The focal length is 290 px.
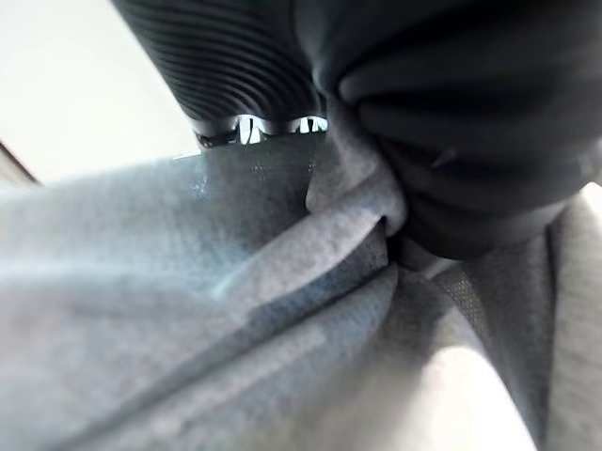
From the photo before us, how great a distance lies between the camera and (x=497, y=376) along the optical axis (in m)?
0.07

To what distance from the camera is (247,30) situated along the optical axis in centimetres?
6.6

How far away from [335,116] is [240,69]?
28 mm

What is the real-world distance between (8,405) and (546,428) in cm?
10.9

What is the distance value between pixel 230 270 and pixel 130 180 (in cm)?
4.0

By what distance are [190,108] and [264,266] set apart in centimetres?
5.9

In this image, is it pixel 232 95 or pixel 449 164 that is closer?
pixel 449 164

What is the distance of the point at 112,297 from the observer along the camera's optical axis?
0.204 ft

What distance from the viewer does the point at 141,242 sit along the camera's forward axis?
7.2cm

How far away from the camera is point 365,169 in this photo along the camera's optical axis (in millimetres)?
69

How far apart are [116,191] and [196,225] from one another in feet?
0.08

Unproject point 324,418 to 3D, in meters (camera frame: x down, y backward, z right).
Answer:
(0.037, -0.061, 0.004)

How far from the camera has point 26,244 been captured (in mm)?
69

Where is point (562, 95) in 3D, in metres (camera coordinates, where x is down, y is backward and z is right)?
(-0.024, -0.047, 0.041)

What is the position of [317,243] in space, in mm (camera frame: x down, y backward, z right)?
(0, -65, 2)

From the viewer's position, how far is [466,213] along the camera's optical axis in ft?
0.22

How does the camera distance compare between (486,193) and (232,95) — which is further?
(232,95)

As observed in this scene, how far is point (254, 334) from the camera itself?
63 millimetres

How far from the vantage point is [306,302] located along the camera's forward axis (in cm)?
6.8
